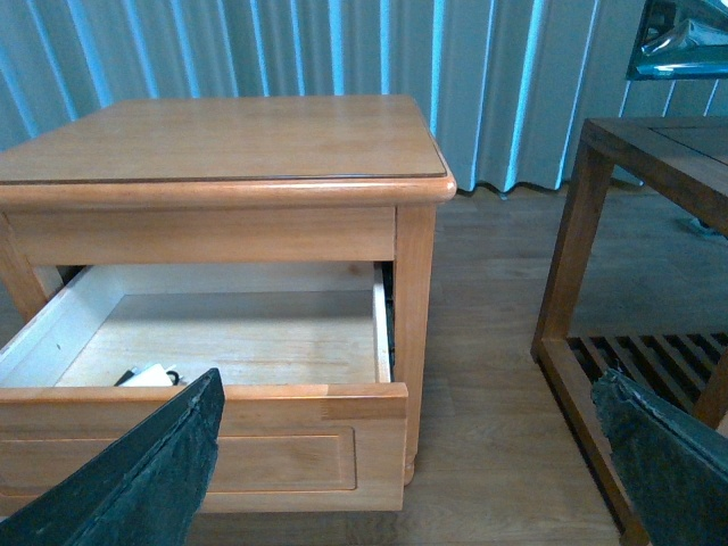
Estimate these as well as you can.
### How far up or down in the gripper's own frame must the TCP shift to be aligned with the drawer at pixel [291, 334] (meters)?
Down by 0.252 m

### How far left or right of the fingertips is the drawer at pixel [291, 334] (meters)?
Left by 0.094 m

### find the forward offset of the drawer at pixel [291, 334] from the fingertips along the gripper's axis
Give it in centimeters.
34.8 cm

